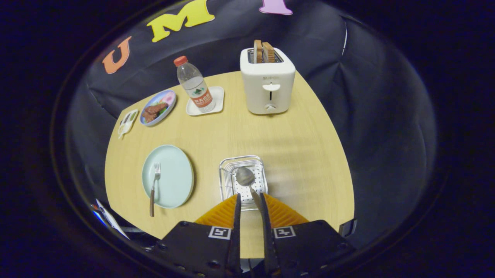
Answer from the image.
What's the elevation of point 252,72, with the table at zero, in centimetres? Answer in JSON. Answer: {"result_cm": 16.5}
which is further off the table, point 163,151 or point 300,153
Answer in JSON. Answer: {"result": "point 163,151"}
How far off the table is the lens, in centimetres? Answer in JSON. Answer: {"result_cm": 29.6}
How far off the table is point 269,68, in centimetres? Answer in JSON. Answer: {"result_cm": 17.0}
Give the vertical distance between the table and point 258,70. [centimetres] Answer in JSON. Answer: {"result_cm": 16.7}
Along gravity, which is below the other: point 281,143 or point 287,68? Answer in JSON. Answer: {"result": "point 281,143"}
